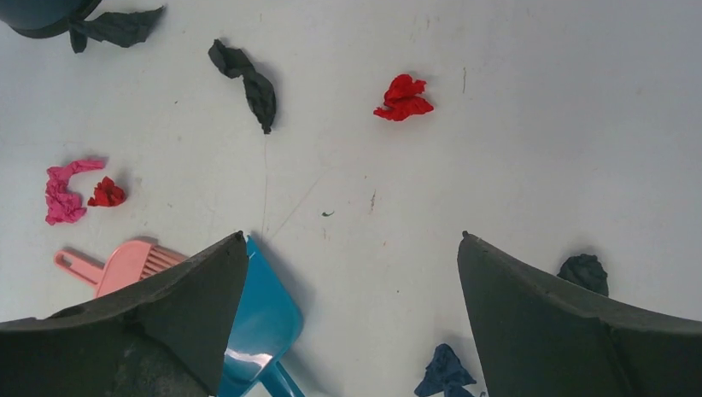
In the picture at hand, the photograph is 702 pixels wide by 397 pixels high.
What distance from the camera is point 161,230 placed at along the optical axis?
1.345 feet

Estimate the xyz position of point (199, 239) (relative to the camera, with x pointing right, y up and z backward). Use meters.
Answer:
(-0.162, -0.044, -0.394)

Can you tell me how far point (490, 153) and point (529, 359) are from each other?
260 mm

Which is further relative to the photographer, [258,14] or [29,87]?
[29,87]

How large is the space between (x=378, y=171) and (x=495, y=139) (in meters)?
0.108

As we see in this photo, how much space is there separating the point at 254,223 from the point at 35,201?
0.324 meters

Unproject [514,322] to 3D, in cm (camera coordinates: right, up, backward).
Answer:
(4.2, -3.2, -9.5)

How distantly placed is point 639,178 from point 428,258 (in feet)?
0.586

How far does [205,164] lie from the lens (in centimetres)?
40.6

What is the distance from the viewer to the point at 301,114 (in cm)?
38.1

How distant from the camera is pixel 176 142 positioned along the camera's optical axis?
42.3 centimetres

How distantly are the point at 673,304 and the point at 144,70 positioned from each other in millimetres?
578

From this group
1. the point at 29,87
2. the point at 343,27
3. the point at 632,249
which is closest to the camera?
the point at 632,249

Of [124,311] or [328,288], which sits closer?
[124,311]

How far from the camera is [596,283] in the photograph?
273 millimetres

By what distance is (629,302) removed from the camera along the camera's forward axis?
0.902ft

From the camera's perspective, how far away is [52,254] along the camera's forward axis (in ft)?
1.484

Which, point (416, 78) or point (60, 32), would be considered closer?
point (416, 78)

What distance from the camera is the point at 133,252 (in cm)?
41.3

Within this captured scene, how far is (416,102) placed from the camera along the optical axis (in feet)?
1.104

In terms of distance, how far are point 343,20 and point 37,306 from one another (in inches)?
19.43

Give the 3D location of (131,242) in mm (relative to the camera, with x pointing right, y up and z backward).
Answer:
(-246, -49, -413)

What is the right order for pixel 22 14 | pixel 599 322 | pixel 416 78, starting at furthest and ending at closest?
1. pixel 22 14
2. pixel 416 78
3. pixel 599 322
